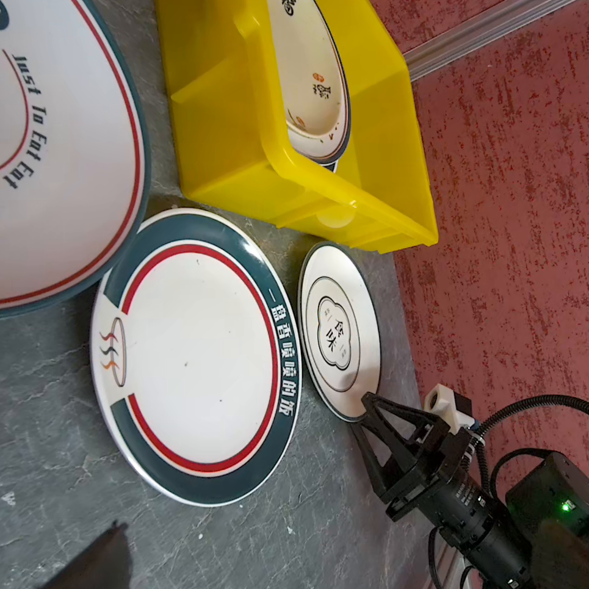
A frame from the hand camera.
[request] To reach the white plate at column 196, row 348 from the image centre, should the gripper move away from or towards the image's right edge?
Options: towards | away from
[reply] away from
[request] Pulling the white plate at column 196, row 348 to centre it in the picture: is the leading edge its right or left side?
Options: right | left
[reply] right
